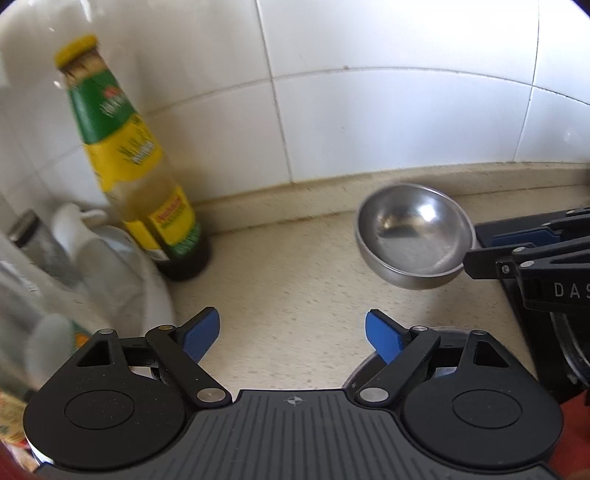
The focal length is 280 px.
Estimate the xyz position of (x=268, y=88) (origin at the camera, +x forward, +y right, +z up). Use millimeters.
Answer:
(222, -24, 146)

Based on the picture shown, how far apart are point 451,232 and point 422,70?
0.165 meters

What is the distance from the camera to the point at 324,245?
11.82 inches

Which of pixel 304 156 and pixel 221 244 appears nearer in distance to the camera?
pixel 304 156

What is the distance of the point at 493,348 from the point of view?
0.070 metres

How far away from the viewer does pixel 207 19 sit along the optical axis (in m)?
0.162

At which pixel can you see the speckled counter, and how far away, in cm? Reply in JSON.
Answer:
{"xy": [288, 295], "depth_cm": 26.6}

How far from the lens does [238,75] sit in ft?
0.683

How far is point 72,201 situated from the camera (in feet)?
0.911

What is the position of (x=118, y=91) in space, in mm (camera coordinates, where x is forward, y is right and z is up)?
(153, -135, 120)

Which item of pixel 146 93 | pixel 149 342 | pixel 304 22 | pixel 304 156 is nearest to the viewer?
pixel 149 342

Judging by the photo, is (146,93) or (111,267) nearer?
(146,93)

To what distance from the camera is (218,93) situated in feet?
0.720

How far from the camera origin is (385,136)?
0.880ft

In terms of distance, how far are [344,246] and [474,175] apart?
202 millimetres

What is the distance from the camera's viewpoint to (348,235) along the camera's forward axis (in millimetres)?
305

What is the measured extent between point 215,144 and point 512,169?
0.390 metres
